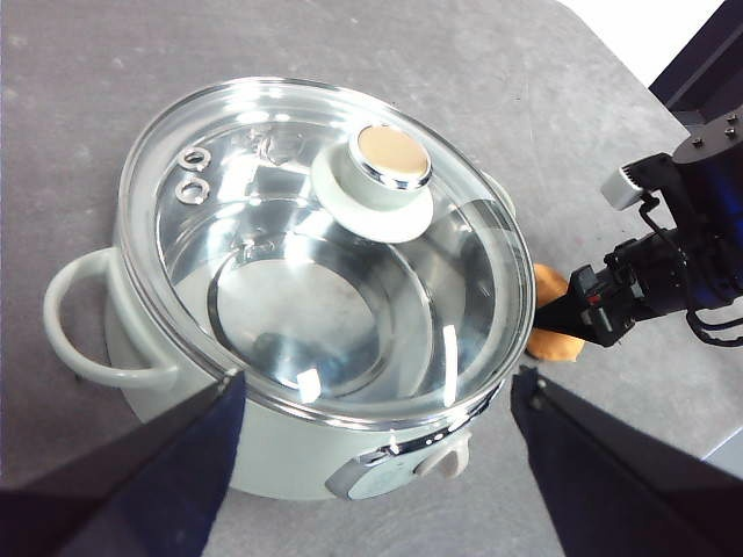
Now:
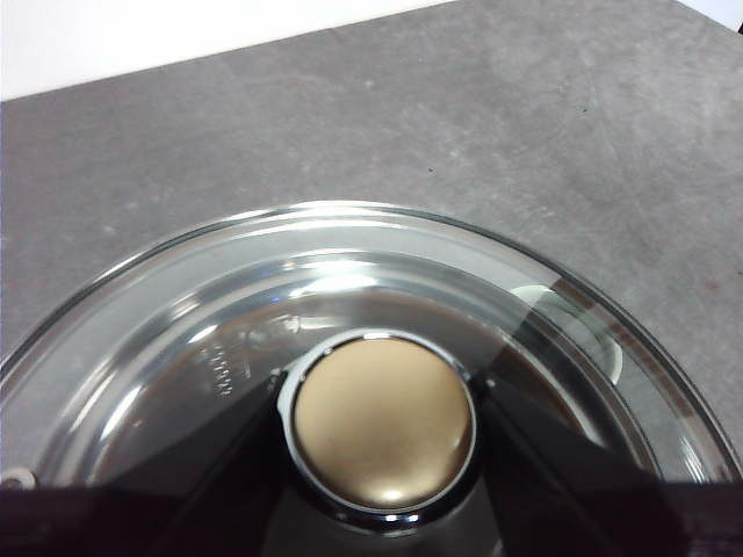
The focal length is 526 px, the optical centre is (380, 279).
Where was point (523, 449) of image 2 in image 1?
on the gripper
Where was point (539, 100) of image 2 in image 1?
[485, 79]
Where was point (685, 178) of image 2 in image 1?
[577, 167]
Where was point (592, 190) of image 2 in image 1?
[510, 155]
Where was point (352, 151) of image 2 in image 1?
[333, 68]
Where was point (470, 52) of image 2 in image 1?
[440, 26]
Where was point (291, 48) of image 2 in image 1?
out of view
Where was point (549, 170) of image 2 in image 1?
[483, 131]
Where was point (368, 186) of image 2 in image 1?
hidden
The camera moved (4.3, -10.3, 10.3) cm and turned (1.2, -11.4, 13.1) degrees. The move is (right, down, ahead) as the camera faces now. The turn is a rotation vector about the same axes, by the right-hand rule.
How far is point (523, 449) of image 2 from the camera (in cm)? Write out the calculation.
Match in image 1: it moves with the camera, so can't triangulate
Estimated depth ≈ 9.2 cm
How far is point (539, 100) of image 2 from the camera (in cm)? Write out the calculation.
Match in image 1: (485, 79)
Lens distortion: small
With the camera's turn undone = (485, 79) rotated by (-1.2, 11.4, -13.1) degrees = (547, 50)
Shift in y = 50 − 100 = -50 px
Pixels from centre = 50 − 279 = -229 px
Depth = (focal length × move down − pixels from centre × move ahead) / shift = (526 × (-10.3) − (-229) × 10.3) / (-50) = (-5417.8 − (-2358.7)) / (-50) = -3059.1 / (-50) = 61.2 cm
